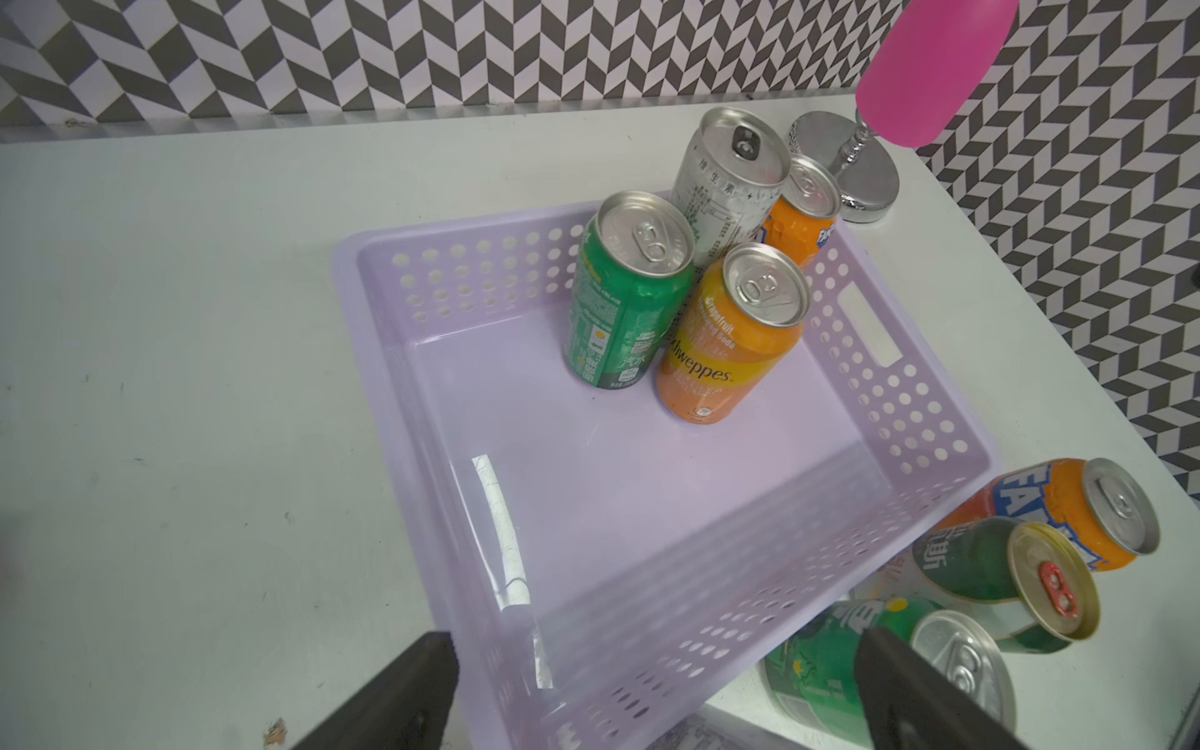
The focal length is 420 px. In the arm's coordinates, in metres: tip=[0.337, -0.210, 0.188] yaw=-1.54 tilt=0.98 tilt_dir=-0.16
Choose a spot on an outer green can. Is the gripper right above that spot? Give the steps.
Outer green can: pixel (819, 662)
Where the gripper would land: (558, 639)
Gap right in the image ≈ 0.129 m
Gap up in the image ≈ -0.010 m
Image right, in the arm's axes = (cos(yaw), sin(yaw)) = (cos(-1.54), sin(-1.54)) = (0.031, -1.000)
Image up, in the arm's axes = (-sin(yaw), cos(yaw)) = (1.000, 0.031)
Move = gap right · image right + gap up · image up = 0.129 · (0.031, -1.000) + (-0.010) · (1.000, 0.031) = (-0.006, -0.129) m
Target = tip + move = (0.337, -0.210) + (-0.006, -0.129) = (0.331, -0.339) m
Length of the move = √((-0.006)² + (-0.129)²) = 0.129 m
Lined up (within 0.02 m)? 0.129 ≥ 0.02, so no
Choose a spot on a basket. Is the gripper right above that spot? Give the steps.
Basket: pixel (650, 519)
Where the gripper would land: (558, 639)
Gap right in the image ≈ 0.056 m
Gap up in the image ≈ 0.068 m
Image right, in the arm's axes = (cos(yaw), sin(yaw)) = (cos(-1.54), sin(-1.54)) = (0.031, -1.000)
Image up, in the arm's axes = (-sin(yaw), cos(yaw)) = (1.000, 0.031)
Move = gap right · image right + gap up · image up = 0.056 · (0.031, -1.000) + 0.068 · (1.000, 0.031) = (0.070, -0.054) m
Target = tip + move = (0.337, -0.210) + (0.070, -0.054) = (0.407, -0.264) m
Length of the move = √(0.070² + (-0.054)²) = 0.088 m
Lined up (within 0.02 m)? 0.088 ≥ 0.02, so no
